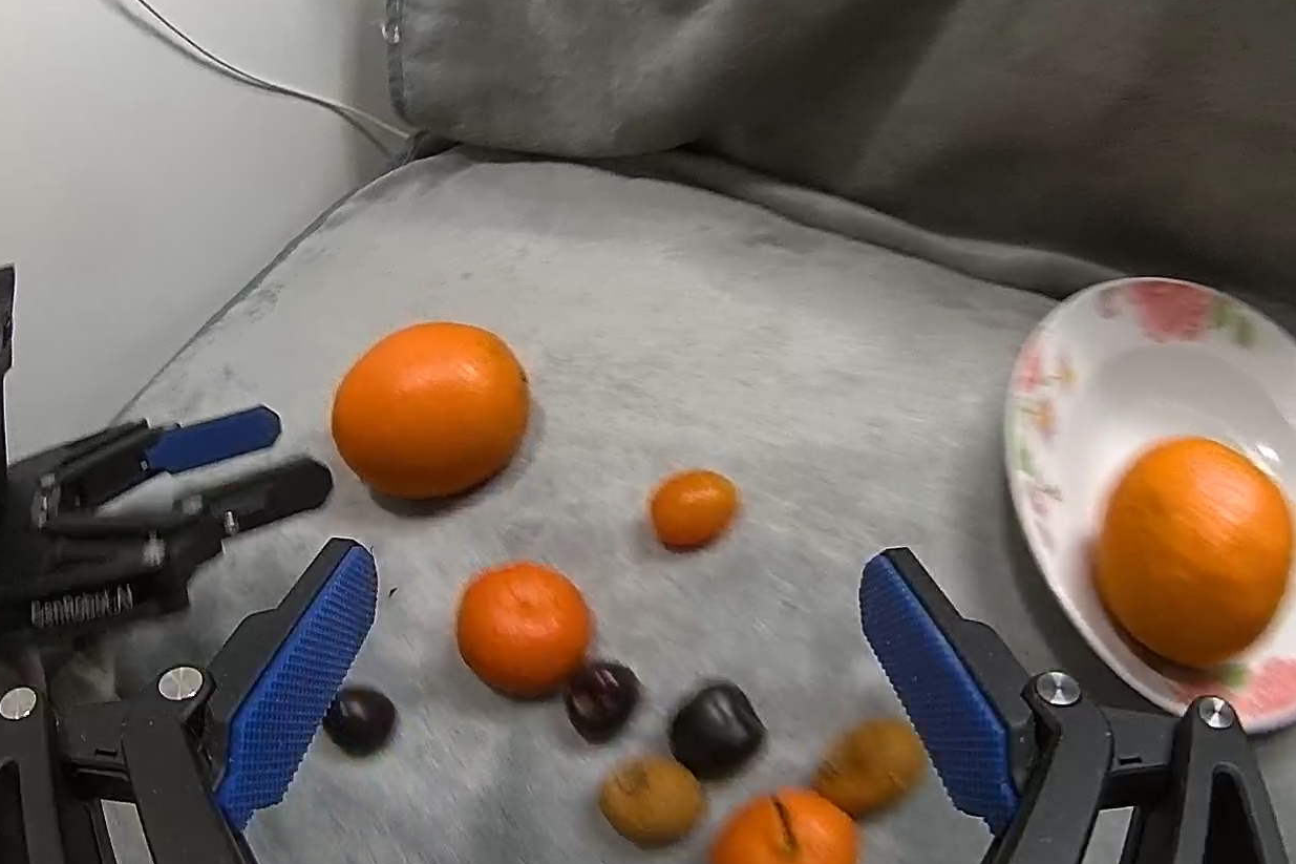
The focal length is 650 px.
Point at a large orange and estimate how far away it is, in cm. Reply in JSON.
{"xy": [430, 408], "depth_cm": 21.3}
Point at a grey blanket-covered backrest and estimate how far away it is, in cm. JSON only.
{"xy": [950, 11], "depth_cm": 20.2}
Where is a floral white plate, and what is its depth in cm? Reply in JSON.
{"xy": [1130, 366], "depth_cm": 19.3}
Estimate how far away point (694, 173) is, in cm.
34.0
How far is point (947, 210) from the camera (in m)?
0.268
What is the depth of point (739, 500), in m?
0.215
